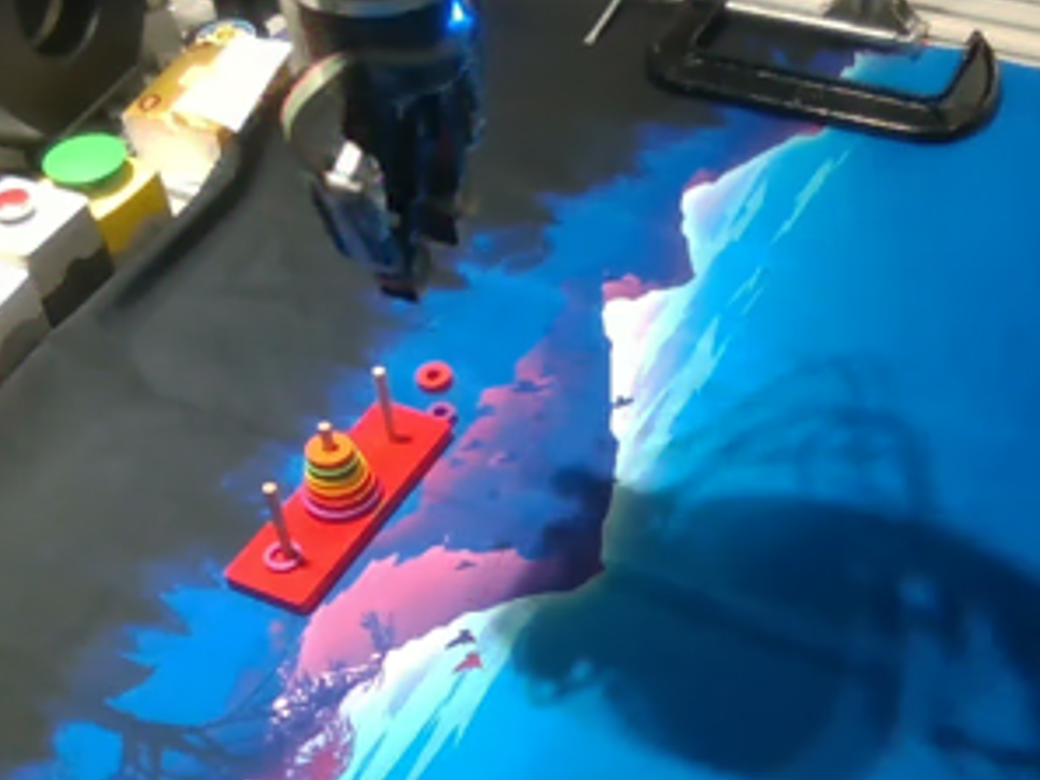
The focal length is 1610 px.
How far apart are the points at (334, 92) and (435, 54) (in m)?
0.05
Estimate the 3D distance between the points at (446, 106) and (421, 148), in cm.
2.8
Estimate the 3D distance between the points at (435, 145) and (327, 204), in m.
0.09
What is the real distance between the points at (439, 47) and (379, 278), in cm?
13.7
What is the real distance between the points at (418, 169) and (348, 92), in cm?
5.9
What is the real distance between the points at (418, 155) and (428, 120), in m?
0.03
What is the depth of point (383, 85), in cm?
72.1
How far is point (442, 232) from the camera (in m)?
0.86
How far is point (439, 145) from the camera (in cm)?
81.0
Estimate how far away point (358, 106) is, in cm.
73.1
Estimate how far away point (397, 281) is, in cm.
81.6
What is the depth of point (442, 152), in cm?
81.0
